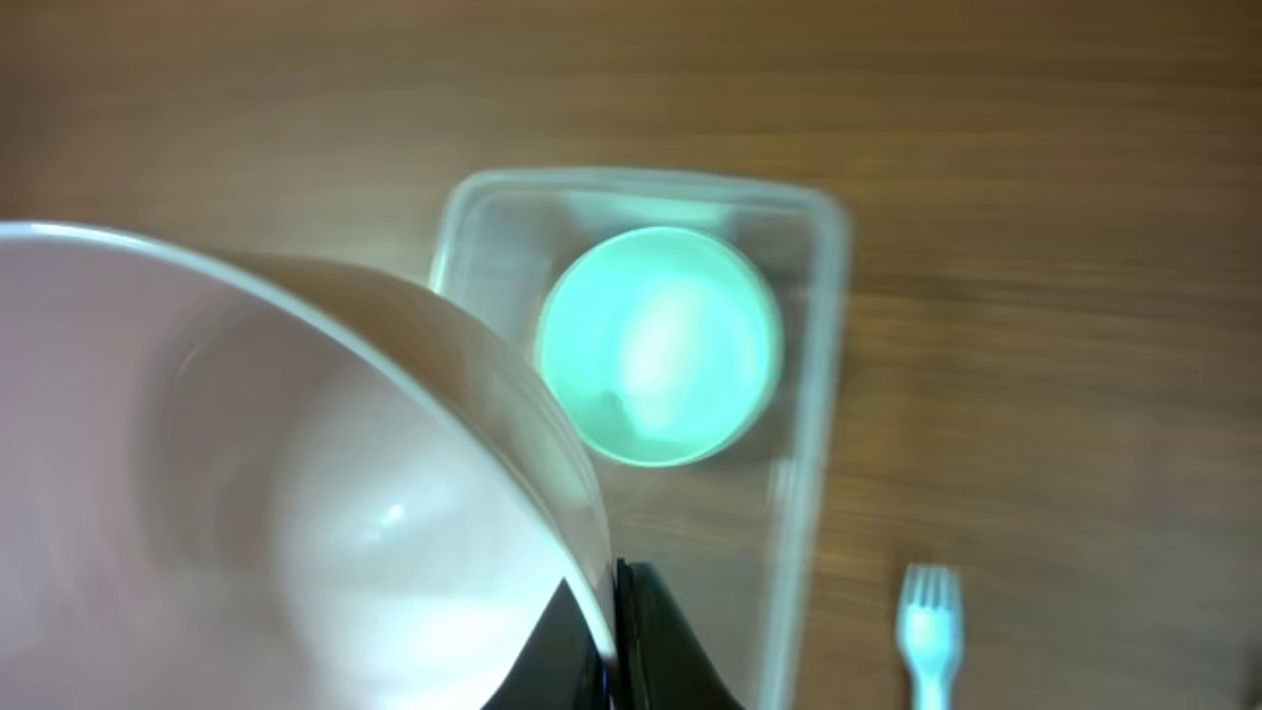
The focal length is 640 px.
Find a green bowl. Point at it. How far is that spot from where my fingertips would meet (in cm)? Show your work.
Where the fingertips would meet: at (624, 587), depth ≈ 9.5 cm
Green bowl: at (659, 322), depth ≈ 36.7 cm
Ahead = object depth − fingertip depth = 36.7 − 9.5 = 27.2 cm
Right of the fingertips ≈ 2.0 cm
Down from the fingertips ≈ -5.2 cm
Straight-line distance = √(ahead² + right² + down²) = √(27.2² + 2.0² + (-5.2)²) = 27.8 cm
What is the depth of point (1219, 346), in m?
0.31
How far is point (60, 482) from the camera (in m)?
0.13
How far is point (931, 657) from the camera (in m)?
0.32
